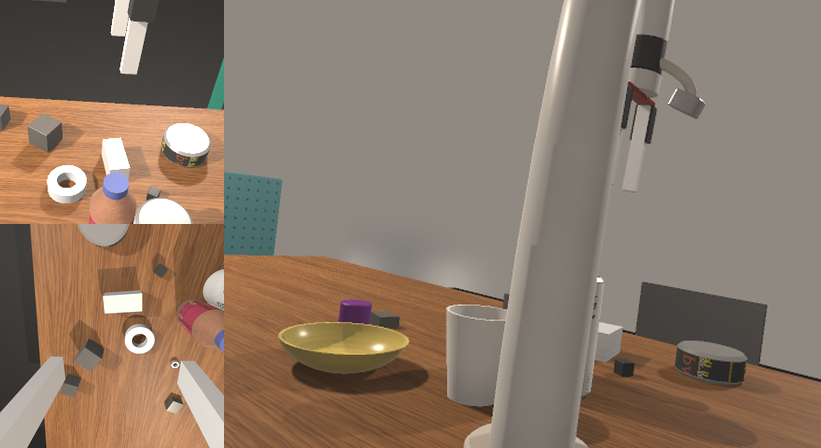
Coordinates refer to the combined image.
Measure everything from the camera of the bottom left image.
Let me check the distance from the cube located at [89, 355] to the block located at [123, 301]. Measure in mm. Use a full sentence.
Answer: The straight-line distance between the cube located at [89, 355] and the block located at [123, 301] is 128 millimeters.
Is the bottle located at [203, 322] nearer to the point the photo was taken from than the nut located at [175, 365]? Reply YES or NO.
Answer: YES
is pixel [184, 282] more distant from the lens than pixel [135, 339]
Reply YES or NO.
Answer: NO
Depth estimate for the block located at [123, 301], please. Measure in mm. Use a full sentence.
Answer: The block located at [123, 301] appears at a camera distance of 291 millimeters.
